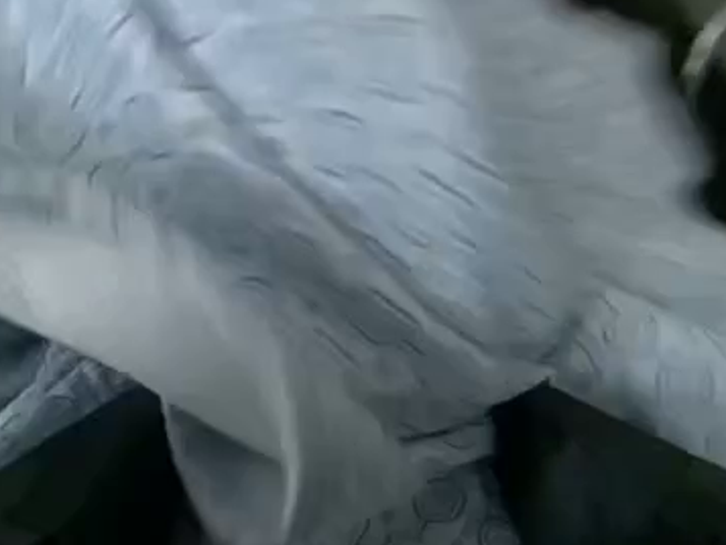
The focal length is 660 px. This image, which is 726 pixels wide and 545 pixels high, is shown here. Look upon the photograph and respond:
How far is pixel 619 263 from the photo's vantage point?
112 millimetres

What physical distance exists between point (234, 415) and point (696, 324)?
0.248ft

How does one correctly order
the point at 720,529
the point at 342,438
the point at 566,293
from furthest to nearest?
the point at 566,293 > the point at 342,438 > the point at 720,529

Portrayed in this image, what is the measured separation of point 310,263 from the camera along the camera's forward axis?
0.09 m

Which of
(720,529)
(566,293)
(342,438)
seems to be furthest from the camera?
(566,293)

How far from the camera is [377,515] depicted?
90 millimetres

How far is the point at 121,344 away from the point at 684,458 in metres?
0.07

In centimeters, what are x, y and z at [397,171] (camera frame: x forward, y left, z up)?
(9.8, -0.5, 1.5)

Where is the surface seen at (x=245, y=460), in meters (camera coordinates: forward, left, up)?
(0.084, 0.016, -0.025)

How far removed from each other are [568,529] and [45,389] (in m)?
0.07

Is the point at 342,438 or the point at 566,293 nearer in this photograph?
the point at 342,438

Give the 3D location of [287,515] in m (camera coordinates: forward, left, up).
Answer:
(0.081, 0.010, -0.030)

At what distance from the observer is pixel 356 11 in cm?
10.3

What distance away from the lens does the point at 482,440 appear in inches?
3.91

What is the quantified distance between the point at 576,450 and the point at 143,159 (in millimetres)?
70

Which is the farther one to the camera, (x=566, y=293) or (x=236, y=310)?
(x=566, y=293)

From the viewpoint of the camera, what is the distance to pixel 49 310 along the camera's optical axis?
0.08 metres

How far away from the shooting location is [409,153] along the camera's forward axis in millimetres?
99

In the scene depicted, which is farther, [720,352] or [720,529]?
[720,352]

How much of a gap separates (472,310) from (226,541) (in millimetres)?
47

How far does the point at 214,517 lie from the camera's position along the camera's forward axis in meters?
0.08

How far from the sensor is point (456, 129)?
0.327 ft
